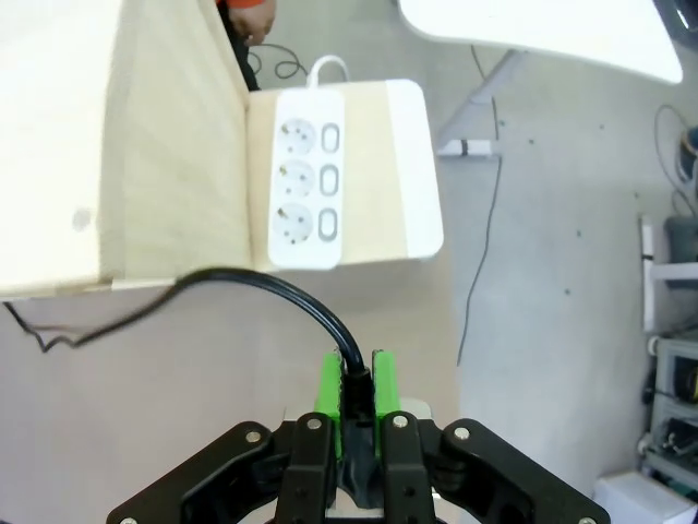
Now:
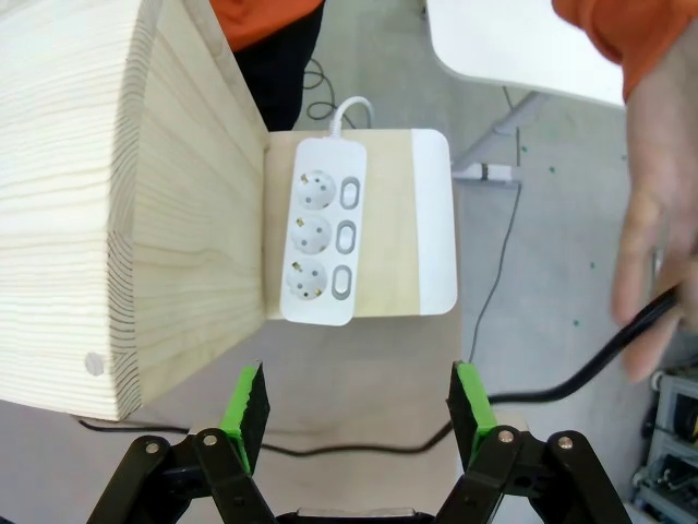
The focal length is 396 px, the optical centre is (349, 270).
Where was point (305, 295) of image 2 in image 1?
[292, 241]
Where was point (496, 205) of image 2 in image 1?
[479, 180]
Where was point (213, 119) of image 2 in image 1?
[198, 55]
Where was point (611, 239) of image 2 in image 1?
[595, 207]
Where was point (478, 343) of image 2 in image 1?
[470, 317]
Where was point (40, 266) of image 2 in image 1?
[38, 142]
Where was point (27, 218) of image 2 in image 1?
[30, 105]
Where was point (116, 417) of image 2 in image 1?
[99, 272]
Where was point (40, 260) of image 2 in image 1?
[39, 136]
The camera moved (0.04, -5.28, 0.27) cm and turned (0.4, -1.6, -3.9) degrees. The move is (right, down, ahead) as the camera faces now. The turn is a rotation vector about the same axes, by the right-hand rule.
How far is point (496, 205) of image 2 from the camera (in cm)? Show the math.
Same point in image 1: (479, 180)
Lens distortion: too large to triangulate
Depth: about 141.5 cm
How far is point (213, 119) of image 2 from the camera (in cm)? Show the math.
Same point in image 1: (198, 55)
Lens distortion: too large to triangulate
Depth: about 21.9 cm
